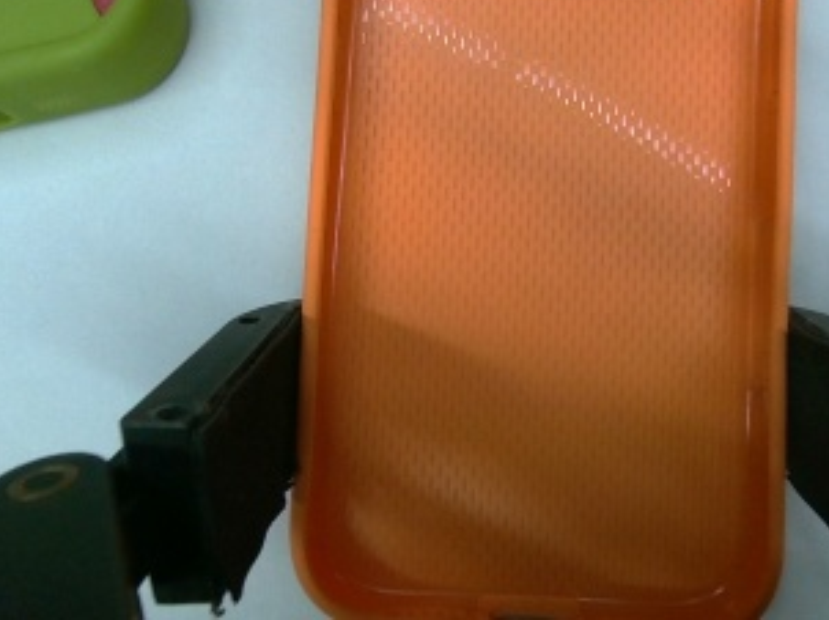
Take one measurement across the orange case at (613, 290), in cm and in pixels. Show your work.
Real size ≈ 6.6 cm
Endpoints: (305, 283), (783, 295)
Apparent size = √((783 - 305)² + (295 - 283)²) = 478 px
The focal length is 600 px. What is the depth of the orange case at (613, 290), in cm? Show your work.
Distance = focal length · real size / apparent size = 600 · 6.6 / 478 = 8.3 cm
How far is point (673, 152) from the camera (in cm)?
8.6
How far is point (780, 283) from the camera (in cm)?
8.2
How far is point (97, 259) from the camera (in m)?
0.101
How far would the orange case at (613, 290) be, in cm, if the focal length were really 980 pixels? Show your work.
Distance = focal length · real size / apparent size = 980 · 6.6 / 478 = 13.5 cm
